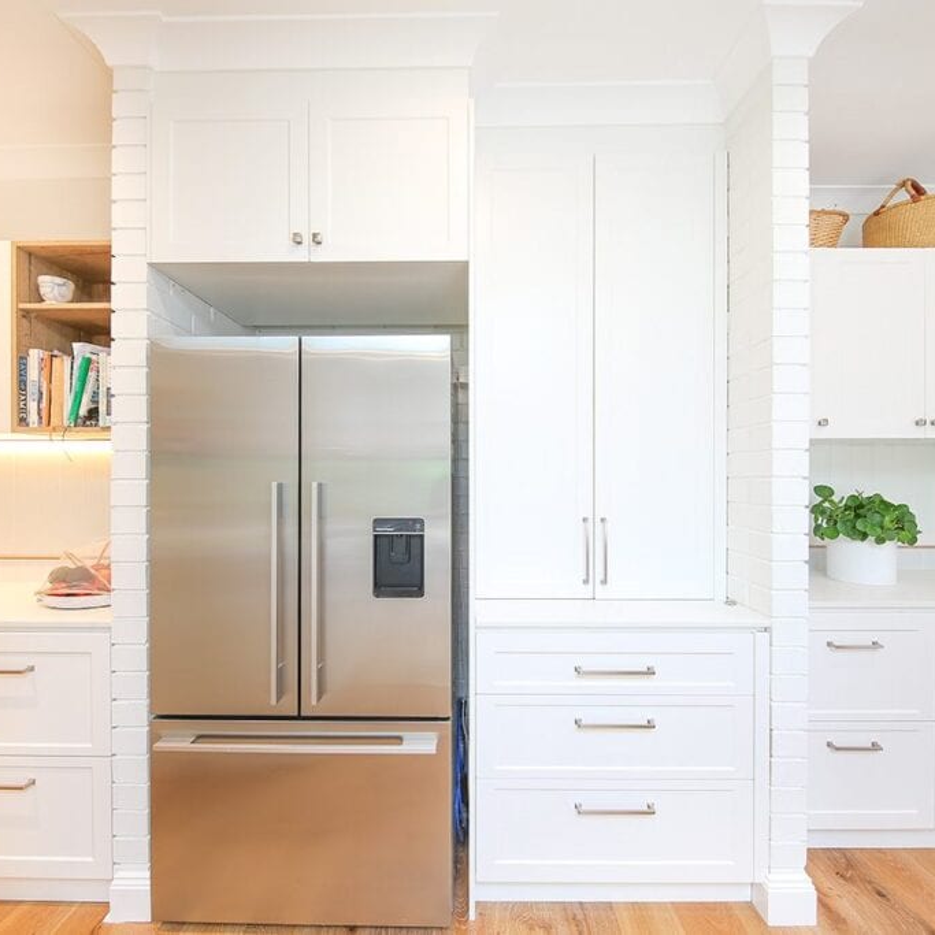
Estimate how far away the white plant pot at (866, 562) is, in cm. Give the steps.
Edges: (825, 558), (897, 565)
Physical size ≈ 27.2 cm
Size in the image = sqrt((897 - 825)^2 + (565 - 558)^2) = 72 px
Focal length ≈ 670 px
Depth = focal length * physical size / size in the image = 670 * 27.2 / 72 = 253.1 cm
